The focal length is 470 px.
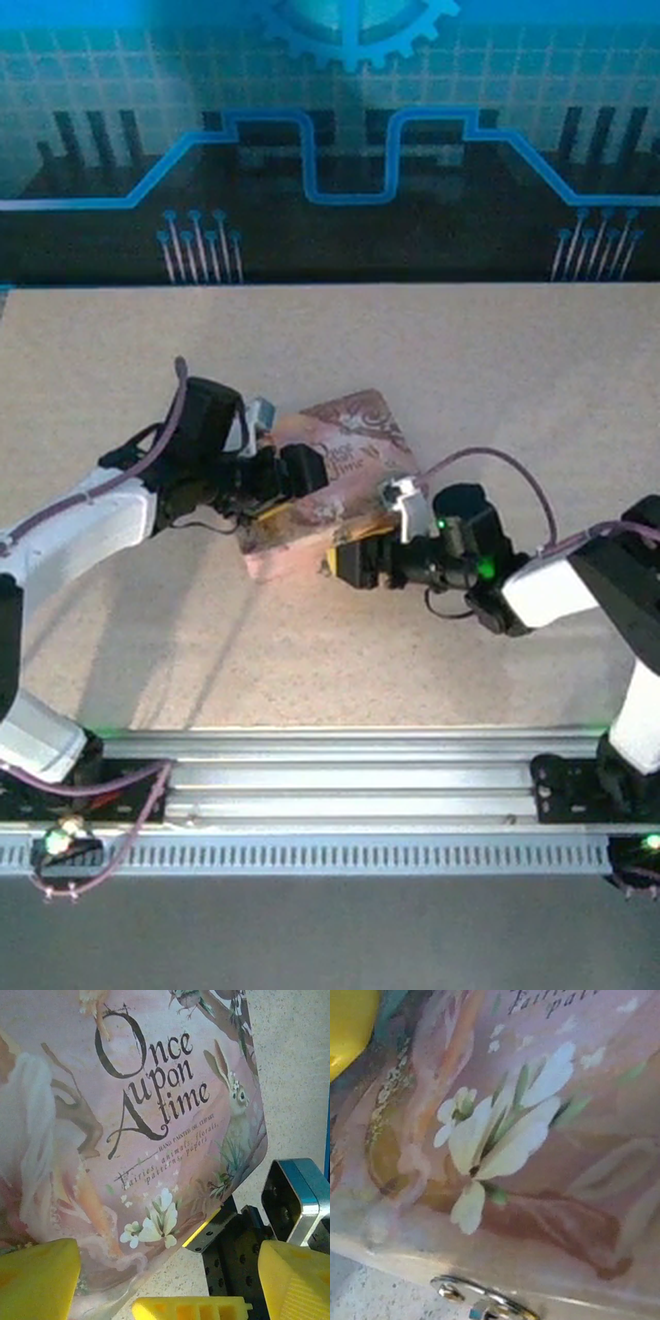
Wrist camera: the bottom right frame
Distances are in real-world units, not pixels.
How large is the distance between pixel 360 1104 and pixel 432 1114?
4.1 cm

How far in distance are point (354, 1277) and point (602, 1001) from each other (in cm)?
25.6

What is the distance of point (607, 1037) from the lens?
0.07 metres

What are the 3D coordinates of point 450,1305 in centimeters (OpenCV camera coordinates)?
(-2.0, 6.7, 20.5)

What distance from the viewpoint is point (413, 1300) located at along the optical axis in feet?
0.75

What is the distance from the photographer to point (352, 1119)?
0.13 metres

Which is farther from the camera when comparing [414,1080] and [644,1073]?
[414,1080]

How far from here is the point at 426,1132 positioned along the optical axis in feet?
0.32

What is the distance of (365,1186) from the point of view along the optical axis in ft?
0.36

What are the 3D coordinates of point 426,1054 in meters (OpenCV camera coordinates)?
(-0.016, -0.023, 0.115)

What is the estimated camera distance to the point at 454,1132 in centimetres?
8.9

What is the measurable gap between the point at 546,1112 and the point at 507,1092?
0.043ft

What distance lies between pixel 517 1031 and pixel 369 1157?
1.89 inches

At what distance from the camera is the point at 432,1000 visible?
12.7cm

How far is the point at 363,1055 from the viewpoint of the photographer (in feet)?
0.49

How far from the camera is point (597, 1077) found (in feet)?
0.22

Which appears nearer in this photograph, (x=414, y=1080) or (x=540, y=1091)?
(x=540, y=1091)

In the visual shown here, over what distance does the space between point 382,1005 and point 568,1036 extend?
10.2cm

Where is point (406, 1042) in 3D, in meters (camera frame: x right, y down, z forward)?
(-0.023, -0.029, 0.128)

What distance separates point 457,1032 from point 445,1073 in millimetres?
11
